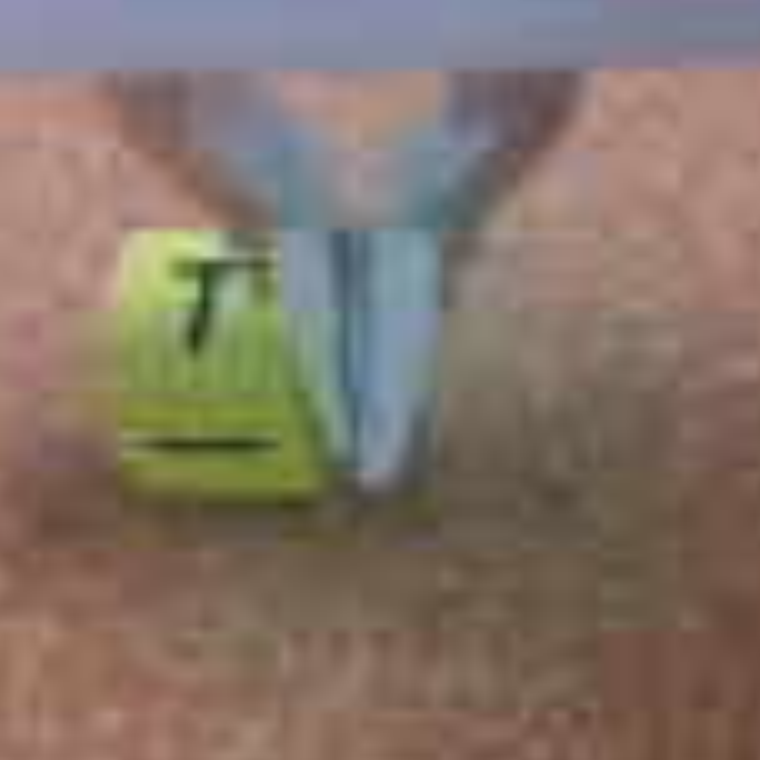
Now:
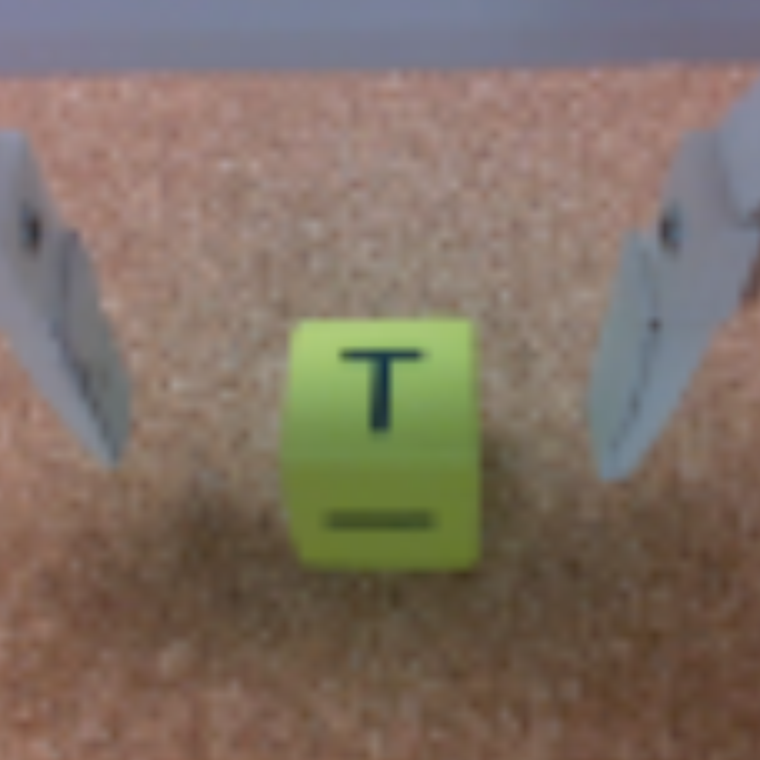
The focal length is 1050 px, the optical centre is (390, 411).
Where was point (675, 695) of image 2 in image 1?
[497, 624]
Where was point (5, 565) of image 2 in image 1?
out of view
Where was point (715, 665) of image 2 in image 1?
[542, 594]
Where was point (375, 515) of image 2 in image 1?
[194, 439]
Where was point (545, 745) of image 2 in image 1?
[359, 675]
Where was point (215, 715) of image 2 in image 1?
[20, 644]
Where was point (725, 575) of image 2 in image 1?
[563, 503]
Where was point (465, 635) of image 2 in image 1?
[290, 563]
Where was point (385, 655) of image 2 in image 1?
[205, 583]
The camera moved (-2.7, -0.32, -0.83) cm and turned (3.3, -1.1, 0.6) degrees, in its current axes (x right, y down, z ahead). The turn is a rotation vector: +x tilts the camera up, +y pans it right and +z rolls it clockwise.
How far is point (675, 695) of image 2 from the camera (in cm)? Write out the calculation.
Match in image 1: (497, 624)
Lens distortion: small
Corrected for the turn = (497, 624) rotated by (-3.3, 1.1, -0.6) degrees = (522, 687)
Disparity in x = 522 − 675 = -153 px
Pixels from centre = 522 − 390 = 132 px
Depth = (focal length × move right − pixels from centre × move ahead) ÷ disparity = (1050 × (-2.7) − 132 × (-0.83)) ÷ (-153) = (-2835 − (-109.56)) ÷ (-153) = -2725.44 ÷ (-153) = 17.8 cm
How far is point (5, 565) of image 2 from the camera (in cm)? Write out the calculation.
Match in image 1: out of view, so can't triangulate
Depth by eye ≈ 20.3 cm
